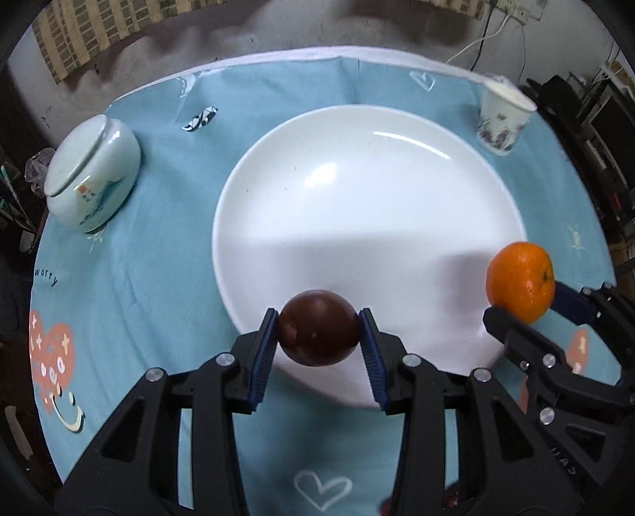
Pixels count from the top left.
Q: What's the depth of the spot at pixel (220, 304) in this frame in centimetres?
A: 16.7
Q: What's the depth of the spot at pixel (206, 309) in this frame in centimetres?
A: 16.5
Q: What's the depth of the spot at pixel (481, 377) in this frame in centimetres?
A: 6.1
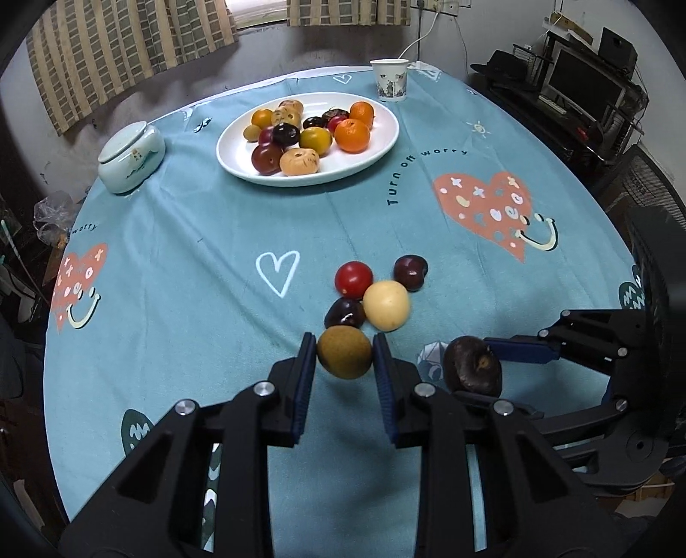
Q: What's the depth of the spot at pixel (158, 169) in this frame in centimetres?
A: 34.0
Q: What's the depth of the spot at pixel (363, 353) in this frame in centimetres?
A: 12.2
Q: What's the depth of the spot at pixel (168, 183) in this frame in centimetres?
A: 31.4
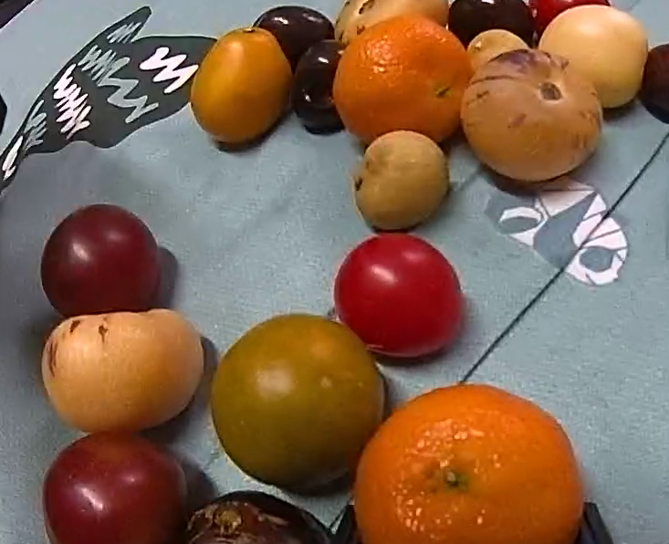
Q: What's the depth of the spot at pixel (496, 421) in this frame in centimetres?
A: 9.6
Q: What's the depth of the spot at pixel (66, 486) in this frame in centimetres?
A: 11.3
Q: What's the depth of the spot at pixel (178, 329) in this frame in centimetres?
A: 14.5
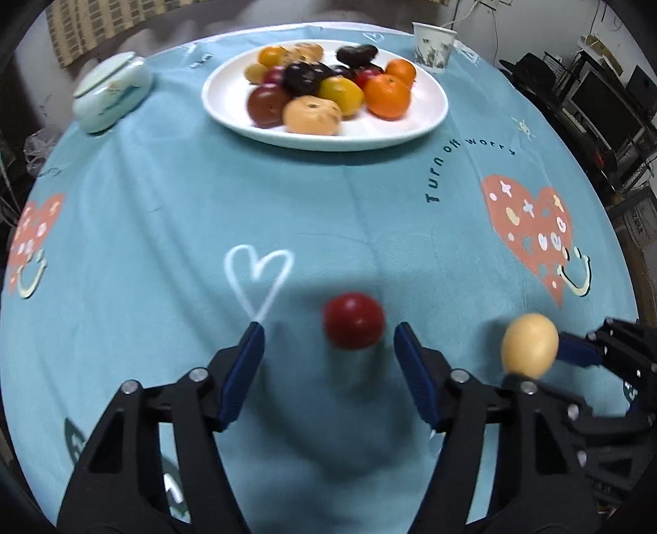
Q: What's the depth of the spot at pixel (358, 432) in this frame in centimetres?
A: 11.6
Q: What's the depth of the spot at pixel (121, 264) in this frame in centimetres?
A: 14.1
Q: What's the depth of the spot at pixel (350, 196) in this frame in centimetres?
A: 17.5
